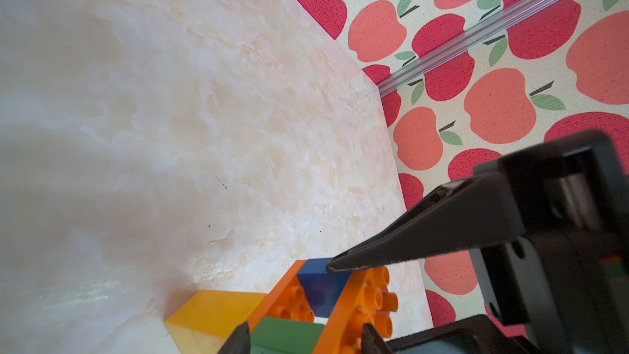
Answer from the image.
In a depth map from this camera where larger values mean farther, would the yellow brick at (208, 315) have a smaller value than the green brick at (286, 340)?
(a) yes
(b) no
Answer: b
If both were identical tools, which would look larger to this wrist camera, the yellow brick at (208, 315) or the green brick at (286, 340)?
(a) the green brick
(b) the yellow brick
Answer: a
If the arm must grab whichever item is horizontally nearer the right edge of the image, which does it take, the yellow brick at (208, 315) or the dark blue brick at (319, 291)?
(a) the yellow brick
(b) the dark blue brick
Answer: b
